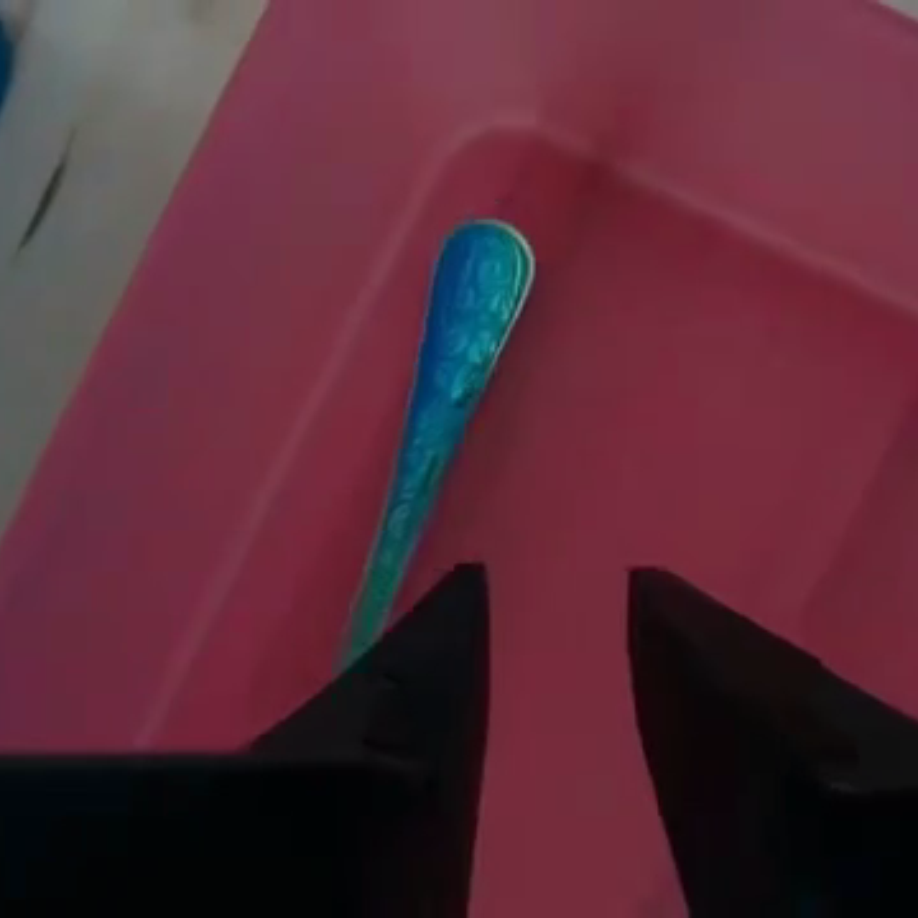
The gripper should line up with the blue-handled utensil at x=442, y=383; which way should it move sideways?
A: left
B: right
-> A: left
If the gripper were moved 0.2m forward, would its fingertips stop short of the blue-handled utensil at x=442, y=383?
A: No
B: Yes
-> A: No
